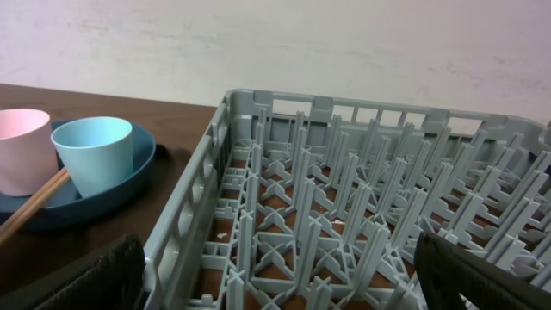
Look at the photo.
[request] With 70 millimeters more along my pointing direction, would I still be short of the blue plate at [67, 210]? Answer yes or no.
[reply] Yes.
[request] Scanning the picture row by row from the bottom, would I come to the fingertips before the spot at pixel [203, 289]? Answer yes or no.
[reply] No.
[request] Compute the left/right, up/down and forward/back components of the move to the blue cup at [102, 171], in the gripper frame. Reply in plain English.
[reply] The TCP reaches the blue cup at [102, 171] after a tool-frame translation of 181 millimeters to the left, 67 millimeters down and 184 millimeters forward.
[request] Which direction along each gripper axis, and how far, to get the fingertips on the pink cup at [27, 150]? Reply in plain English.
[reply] The fingertips will meet the pink cup at [27, 150] after a gripper-frame move of 258 millimeters to the left, 46 millimeters down and 191 millimeters forward.
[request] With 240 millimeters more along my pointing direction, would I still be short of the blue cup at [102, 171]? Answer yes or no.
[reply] No.
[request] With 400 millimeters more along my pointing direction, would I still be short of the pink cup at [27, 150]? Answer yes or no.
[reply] No.
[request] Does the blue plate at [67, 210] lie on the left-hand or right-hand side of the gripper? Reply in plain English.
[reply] It's left for the blue plate at [67, 210].
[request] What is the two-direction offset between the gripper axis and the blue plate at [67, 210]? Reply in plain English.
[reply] Move 198 millimeters to the left and 89 millimeters down.
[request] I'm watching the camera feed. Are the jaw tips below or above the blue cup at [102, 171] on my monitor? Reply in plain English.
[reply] The jaw tips appear below the blue cup at [102, 171] in the picture.
